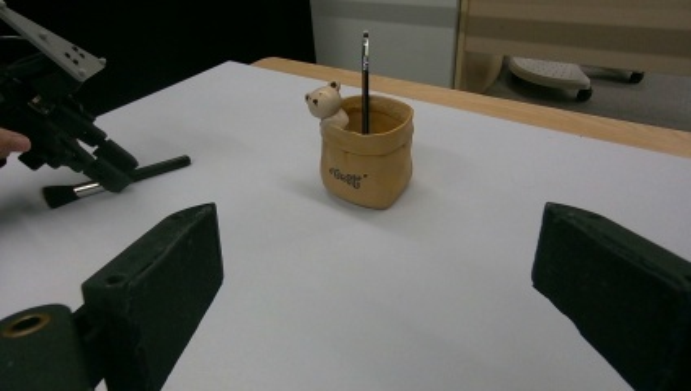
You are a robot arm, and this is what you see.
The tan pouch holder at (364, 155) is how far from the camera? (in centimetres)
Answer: 27.9cm from the camera.
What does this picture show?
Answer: A white-topped table holds a tan holder with a small bear figure on its rim, while a dark gripper at the left reaches a black-handled brush lying on the table.
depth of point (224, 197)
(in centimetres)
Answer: Point (224, 197) sits about 35.1cm away.
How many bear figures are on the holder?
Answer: One.
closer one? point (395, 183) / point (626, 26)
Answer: point (395, 183)
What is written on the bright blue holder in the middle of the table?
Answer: The holder is tan, not blue, and its dark lettering is hard to read.
